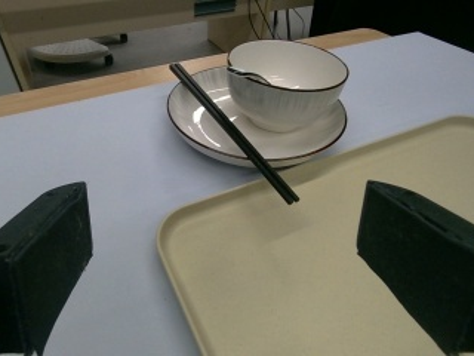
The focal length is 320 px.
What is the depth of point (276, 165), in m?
0.272
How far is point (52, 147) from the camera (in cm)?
32.7
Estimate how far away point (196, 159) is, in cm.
31.3
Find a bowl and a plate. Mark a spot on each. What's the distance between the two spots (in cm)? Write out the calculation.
Bowl: at (302, 70), depth ~ 34.2 cm
Plate: at (288, 149), depth ~ 31.2 cm
Offset in the image plane ~ 9.0 cm
Depth offset = 34.2 - 31.2 = 3.0 cm
Straight-line distance = sqrt(offset in the image plane**2 + depth offset**2) = sqrt(9.0**2 + 3.0**2) = 9.5 cm
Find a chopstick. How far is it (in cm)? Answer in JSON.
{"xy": [273, 177], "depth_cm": 24.3}
